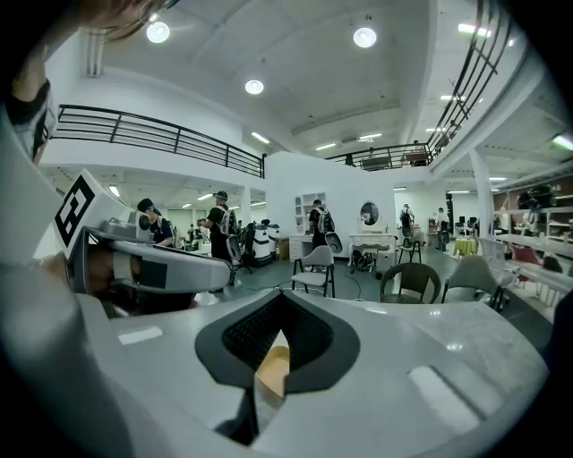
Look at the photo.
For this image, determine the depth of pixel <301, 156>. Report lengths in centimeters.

Looks like 371.3 centimeters.

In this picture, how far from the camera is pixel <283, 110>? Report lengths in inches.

I'd say 185.2 inches.

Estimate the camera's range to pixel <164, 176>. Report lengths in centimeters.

About 252.1 centimeters from the camera.

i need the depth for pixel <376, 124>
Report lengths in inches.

Roughly 189.4 inches.

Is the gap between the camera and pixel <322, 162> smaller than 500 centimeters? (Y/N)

Y

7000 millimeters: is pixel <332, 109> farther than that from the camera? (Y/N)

N

